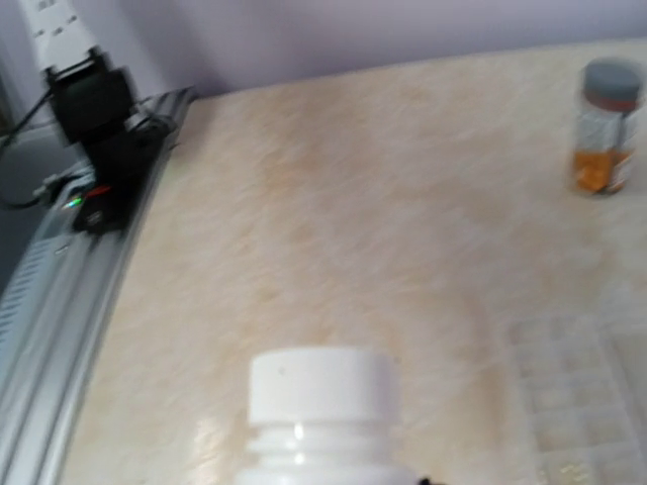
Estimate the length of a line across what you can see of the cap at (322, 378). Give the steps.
Real size ≈ 1.2 cm
Endpoints: (322, 347), (323, 421)
Size in pixels = √((323 - 322)² + (421 - 347)²) = 74 px
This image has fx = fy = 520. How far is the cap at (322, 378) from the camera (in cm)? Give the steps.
Depth = focal length · real size / size in pixels = 520 · 1.2 / 74 = 8.4 cm
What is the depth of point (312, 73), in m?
0.726
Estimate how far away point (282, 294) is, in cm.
40.8
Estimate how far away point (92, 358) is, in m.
0.389
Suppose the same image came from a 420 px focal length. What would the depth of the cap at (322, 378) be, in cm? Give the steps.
Depth = focal length · real size / size in pixels = 420 · 1.2 / 74 = 6.8 cm
